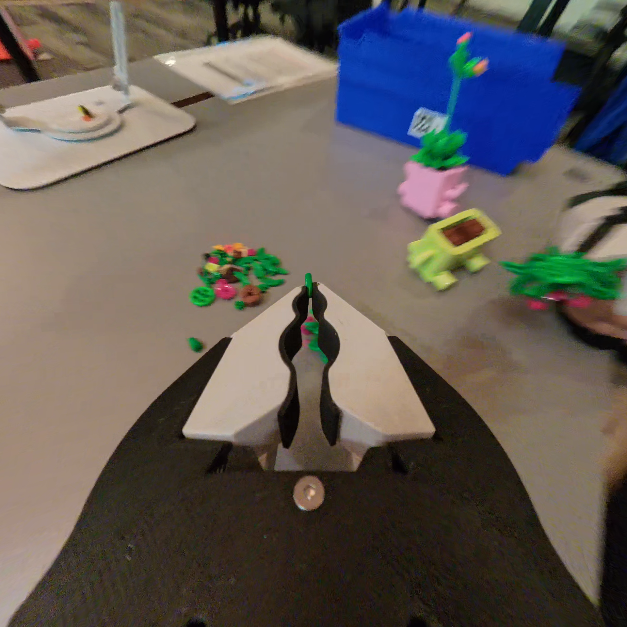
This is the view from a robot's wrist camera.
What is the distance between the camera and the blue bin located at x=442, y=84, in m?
0.32 m, roughly.
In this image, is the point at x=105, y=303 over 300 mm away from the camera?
No.
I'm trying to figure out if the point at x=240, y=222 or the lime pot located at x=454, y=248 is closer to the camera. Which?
Looks like the lime pot located at x=454, y=248.
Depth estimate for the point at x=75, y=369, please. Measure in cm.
Roughly 18 cm from the viewpoint.
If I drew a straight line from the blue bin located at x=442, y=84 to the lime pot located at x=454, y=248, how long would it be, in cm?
I get 25 cm.
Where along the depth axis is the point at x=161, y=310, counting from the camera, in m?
I'd say 0.21 m.
